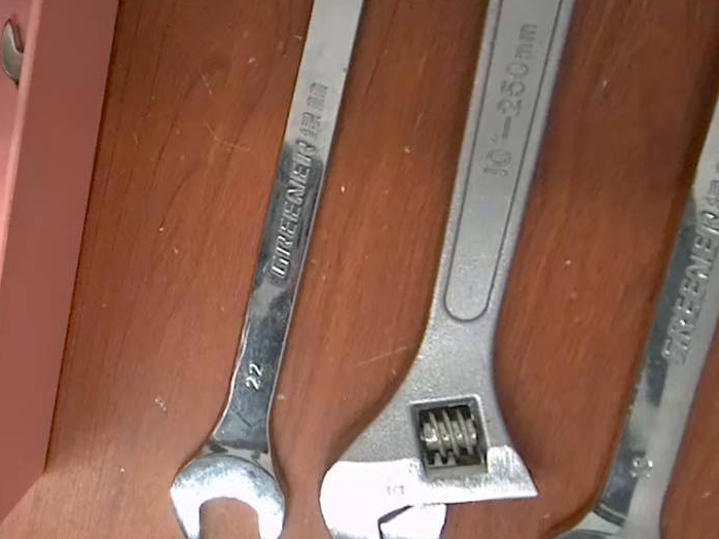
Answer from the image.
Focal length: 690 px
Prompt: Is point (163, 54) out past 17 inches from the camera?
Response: Nope

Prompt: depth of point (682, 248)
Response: I'd estimate 10.1 inches.

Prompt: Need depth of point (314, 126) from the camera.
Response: About 10.1 inches.

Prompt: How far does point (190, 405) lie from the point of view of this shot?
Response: About 10.4 inches.

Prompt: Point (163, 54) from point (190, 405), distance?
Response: roughly 5.0 inches

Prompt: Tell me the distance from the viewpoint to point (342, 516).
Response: 10.0 inches.

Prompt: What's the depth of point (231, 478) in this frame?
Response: Point (231, 478) sits about 10.3 inches away.

